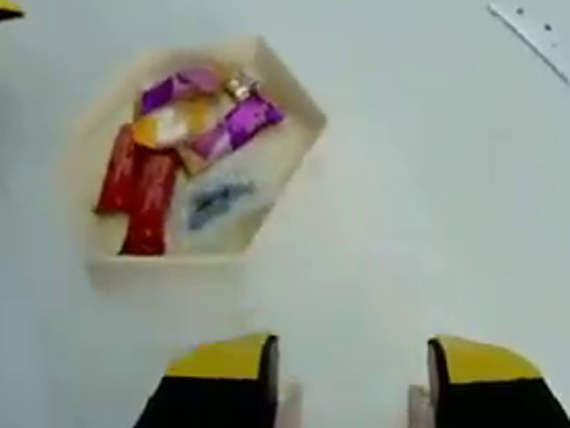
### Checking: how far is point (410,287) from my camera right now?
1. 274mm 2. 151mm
1. 274mm

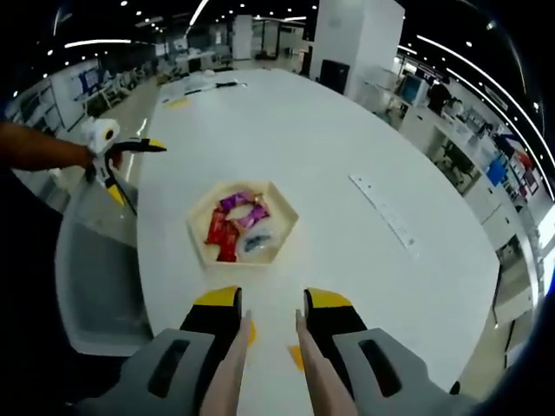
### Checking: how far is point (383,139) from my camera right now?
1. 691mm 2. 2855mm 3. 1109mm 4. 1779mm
1. 691mm

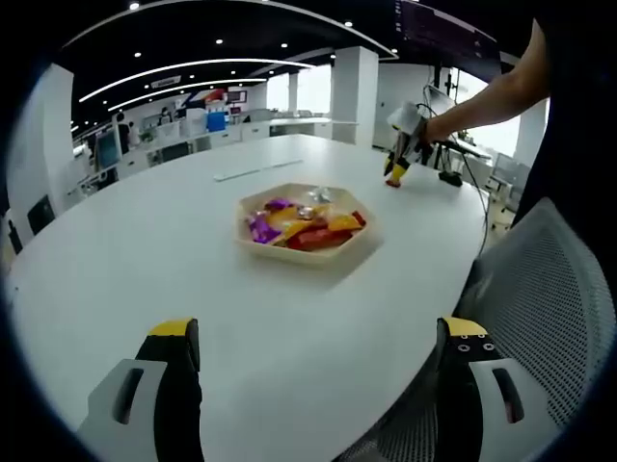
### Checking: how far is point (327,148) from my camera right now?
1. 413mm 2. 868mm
2. 868mm

